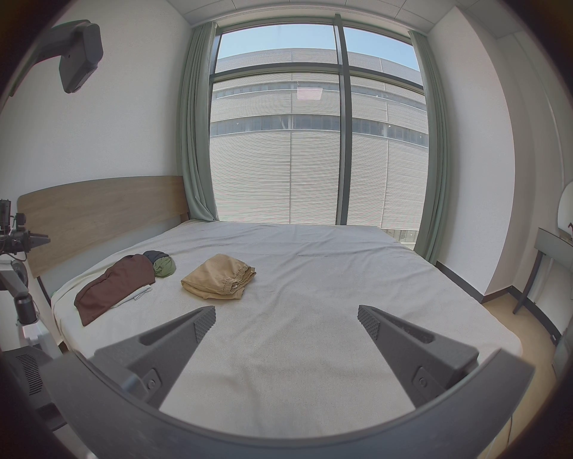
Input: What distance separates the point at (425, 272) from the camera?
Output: Around 592 mm.
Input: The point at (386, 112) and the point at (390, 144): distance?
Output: Around 357 mm.
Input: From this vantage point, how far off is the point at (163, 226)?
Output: Around 1168 mm.
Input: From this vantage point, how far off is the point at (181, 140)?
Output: Around 1211 mm.
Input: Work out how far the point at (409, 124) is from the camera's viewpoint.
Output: Around 1144 mm.
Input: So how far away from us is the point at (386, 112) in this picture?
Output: Around 1159 mm.
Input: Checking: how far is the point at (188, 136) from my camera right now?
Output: Around 1208 mm.
